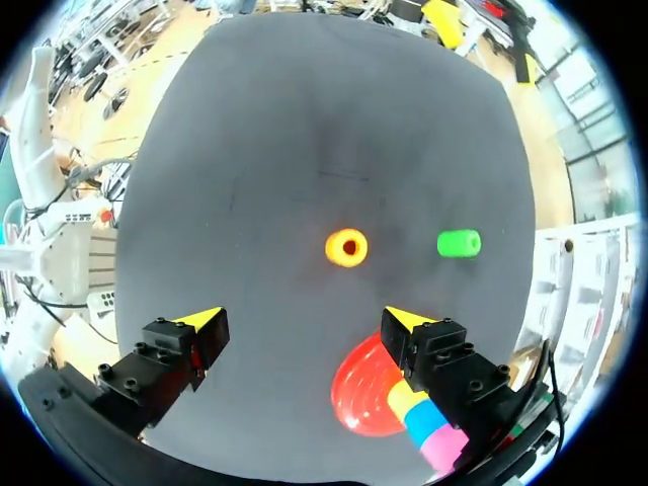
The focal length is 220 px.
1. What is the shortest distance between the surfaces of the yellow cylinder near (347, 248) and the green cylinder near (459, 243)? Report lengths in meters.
0.105
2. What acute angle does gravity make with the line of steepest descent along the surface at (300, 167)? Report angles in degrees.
90
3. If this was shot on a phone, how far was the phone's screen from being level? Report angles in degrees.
3
